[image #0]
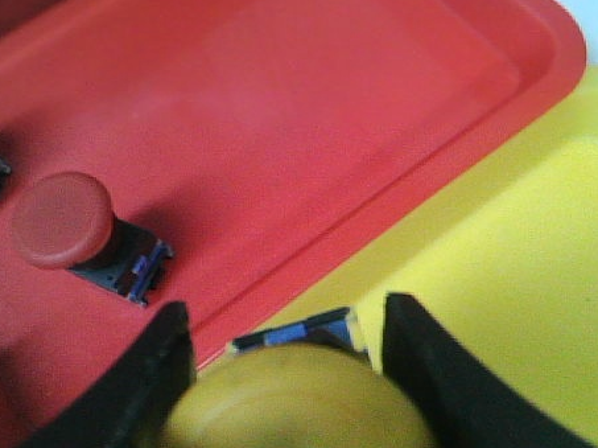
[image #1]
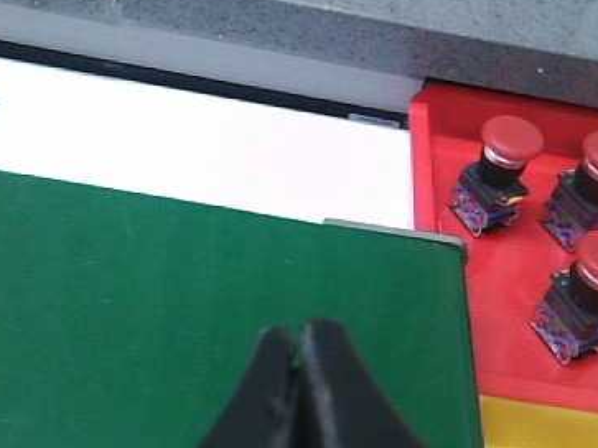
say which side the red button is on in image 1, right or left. Right.
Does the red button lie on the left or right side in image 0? Left.
